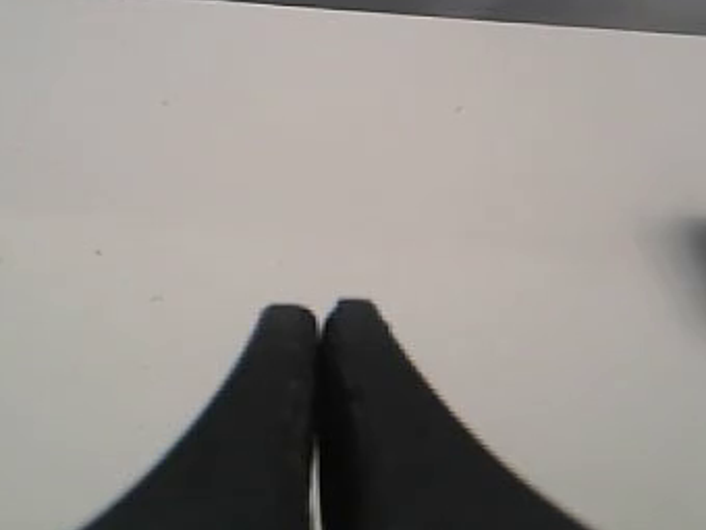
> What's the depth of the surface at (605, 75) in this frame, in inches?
25.1 in
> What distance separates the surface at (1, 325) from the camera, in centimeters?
40.5 cm
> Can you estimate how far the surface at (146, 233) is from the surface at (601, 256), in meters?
0.209 m
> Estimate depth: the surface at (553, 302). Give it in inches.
17.7 in
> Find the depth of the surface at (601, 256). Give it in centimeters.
48.0 cm
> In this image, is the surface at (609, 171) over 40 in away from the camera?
no
